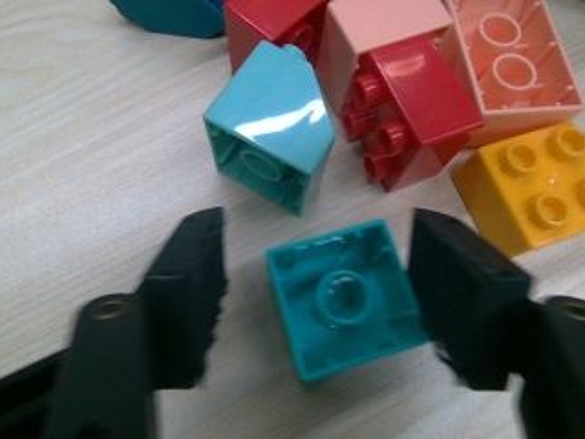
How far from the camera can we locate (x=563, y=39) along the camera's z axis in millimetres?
154

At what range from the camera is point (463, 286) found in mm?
73

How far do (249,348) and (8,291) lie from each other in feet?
0.245

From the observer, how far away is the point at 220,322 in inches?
4.54

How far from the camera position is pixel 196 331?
7.1 centimetres

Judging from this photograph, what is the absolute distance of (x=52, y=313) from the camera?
11.5 centimetres

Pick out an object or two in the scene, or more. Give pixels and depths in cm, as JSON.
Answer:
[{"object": "red brick", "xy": [417, 105], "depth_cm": 10.5}, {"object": "light-blue brick", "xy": [271, 138], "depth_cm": 9.9}, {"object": "teal brick", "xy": [344, 297], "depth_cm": 10.5}, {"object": "yellow brick", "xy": [540, 183], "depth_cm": 11.2}]

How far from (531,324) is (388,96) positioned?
67 millimetres

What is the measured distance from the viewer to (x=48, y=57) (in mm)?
141

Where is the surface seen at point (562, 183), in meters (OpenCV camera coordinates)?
(0.076, -0.010, 0.113)

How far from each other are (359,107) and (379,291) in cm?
5.3

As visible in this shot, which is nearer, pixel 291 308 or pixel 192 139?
pixel 291 308

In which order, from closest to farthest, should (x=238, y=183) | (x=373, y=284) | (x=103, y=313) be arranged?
(x=103, y=313), (x=373, y=284), (x=238, y=183)

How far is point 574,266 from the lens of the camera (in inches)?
4.94

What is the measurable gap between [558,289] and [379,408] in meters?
0.067

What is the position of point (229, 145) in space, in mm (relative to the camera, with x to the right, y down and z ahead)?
(-18, -22, 115)

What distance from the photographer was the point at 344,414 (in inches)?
4.30

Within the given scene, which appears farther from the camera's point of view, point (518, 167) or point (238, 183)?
point (238, 183)
